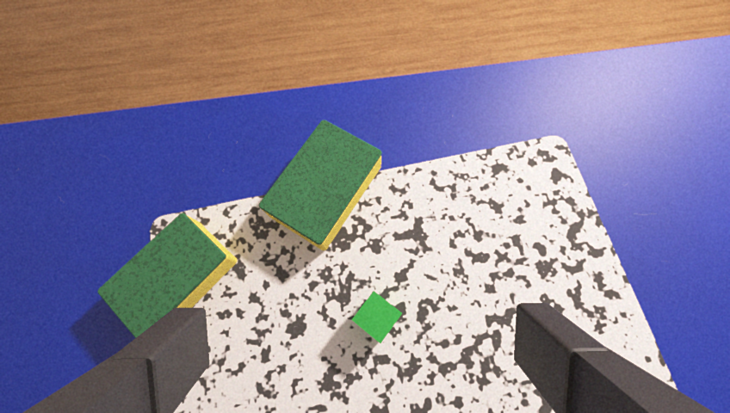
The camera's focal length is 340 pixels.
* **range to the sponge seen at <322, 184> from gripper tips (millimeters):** 224
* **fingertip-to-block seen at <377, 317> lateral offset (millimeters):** right 14
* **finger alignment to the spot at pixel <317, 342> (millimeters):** left 40 / down 109
